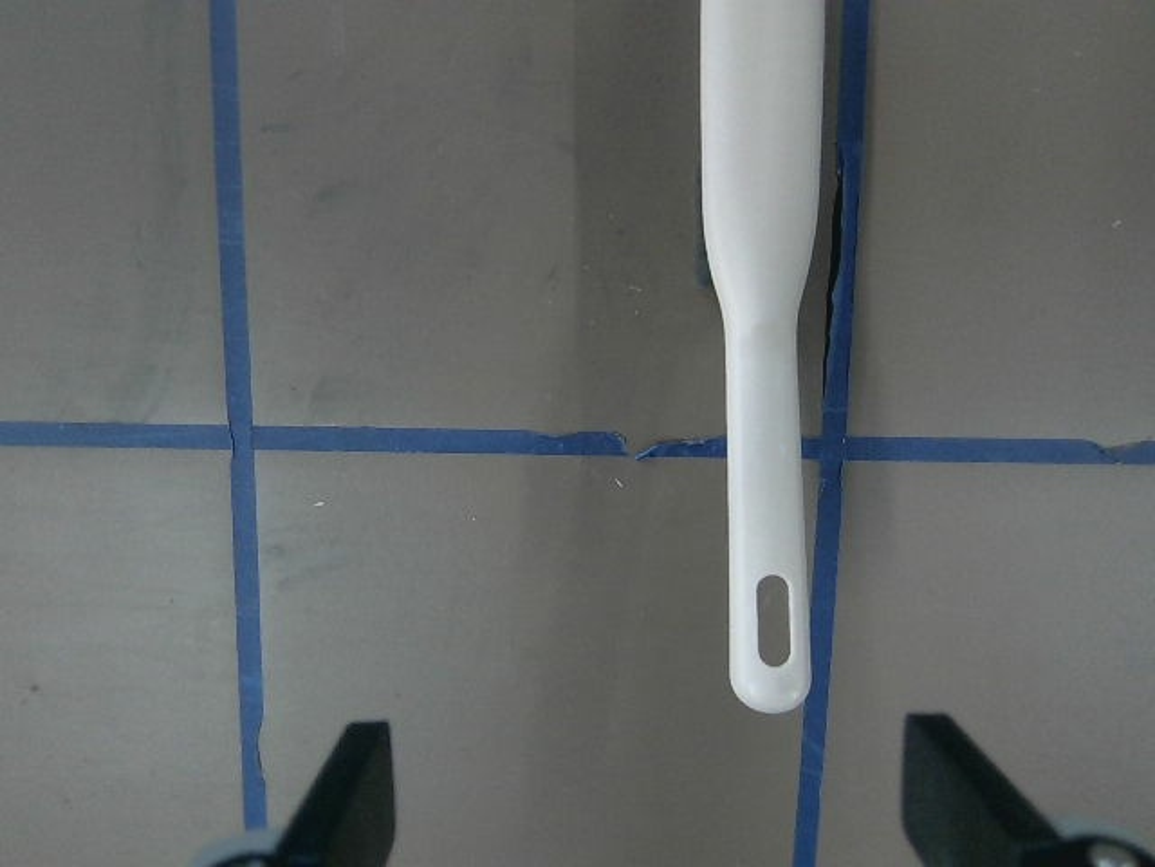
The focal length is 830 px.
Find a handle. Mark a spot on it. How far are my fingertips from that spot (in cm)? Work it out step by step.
Where the fingertips would meet: at (644, 742), depth: about 16.0 cm
Handle: at (764, 443), depth: about 26.6 cm
Ahead = object depth - fingertip depth = 26.6 - 16.0 = 10.6 cm
Right of the fingertips: about 4.5 cm
Down from the fingertips: about -5.5 cm
Straight-line distance = sqrt(ahead^2 + right^2 + down^2) = sqrt(10.6^2 + 4.5^2 + (-5.5)^2) = 12.8 cm
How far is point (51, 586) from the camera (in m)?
0.347
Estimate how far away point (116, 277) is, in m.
0.328
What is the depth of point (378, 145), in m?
0.320
